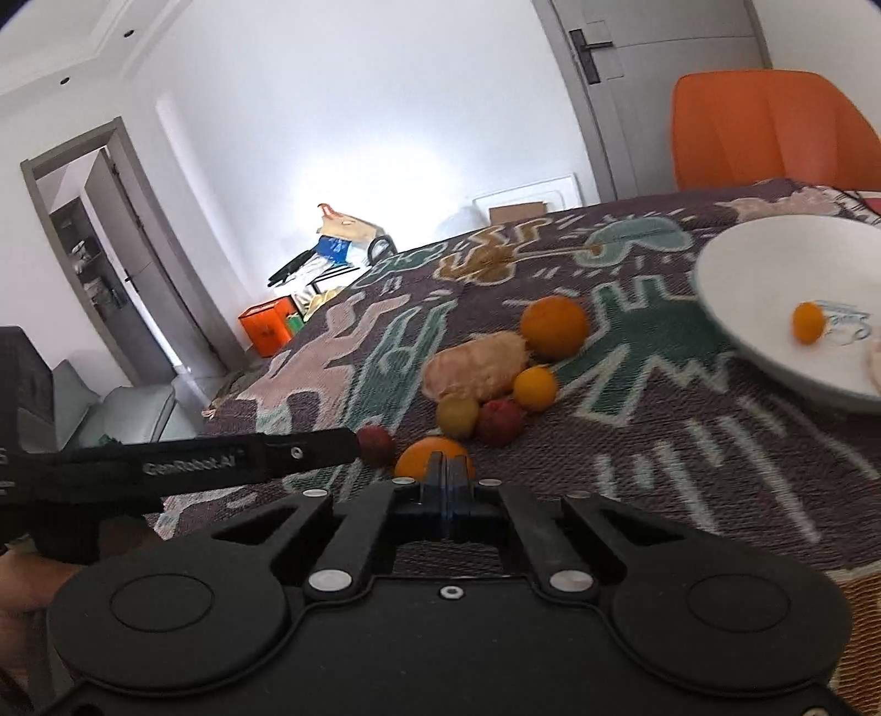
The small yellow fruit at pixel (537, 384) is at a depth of 222 mm.
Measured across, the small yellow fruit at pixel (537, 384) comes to 25 mm.
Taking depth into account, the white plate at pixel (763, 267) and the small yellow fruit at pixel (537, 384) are 185 mm apart.
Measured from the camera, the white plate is 218 mm away.
